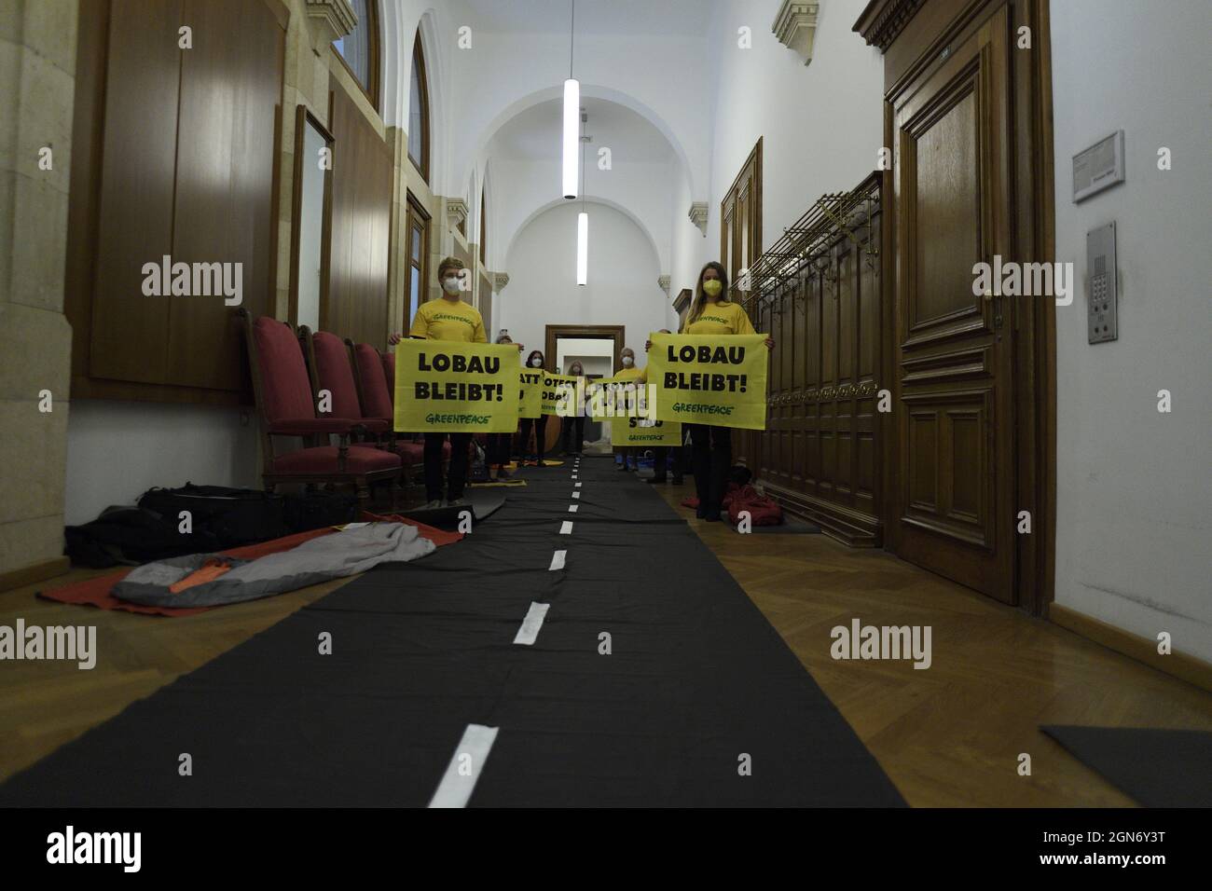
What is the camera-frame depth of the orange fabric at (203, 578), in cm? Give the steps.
Edge pixels: (173, 593), (226, 562)
Real size parallel to the image plane ~ 23.0 cm
Apparent size = sqrt((226 - 173)**2 + (593 - 562)**2) = 61 px
Focal length ~ 690 px
Distance from the camera = focal length * real size / apparent size = 690 * 23.0 / 61 = 260.2 cm
